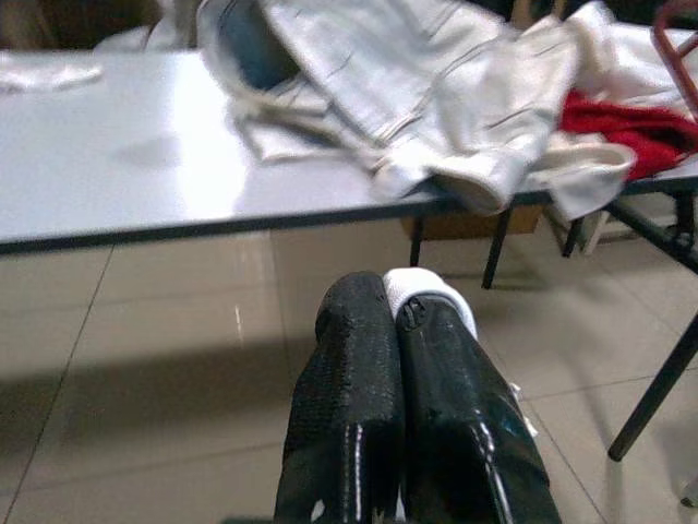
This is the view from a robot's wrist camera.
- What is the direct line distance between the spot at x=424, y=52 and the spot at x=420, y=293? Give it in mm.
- approximately 420 mm
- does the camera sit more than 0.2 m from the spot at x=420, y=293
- no
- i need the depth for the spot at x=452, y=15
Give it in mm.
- approximately 438 mm
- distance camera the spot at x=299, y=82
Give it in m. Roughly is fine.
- approximately 0.45 m
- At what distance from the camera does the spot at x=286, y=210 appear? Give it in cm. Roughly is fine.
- approximately 37 cm
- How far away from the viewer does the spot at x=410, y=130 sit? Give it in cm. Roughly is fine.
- approximately 42 cm
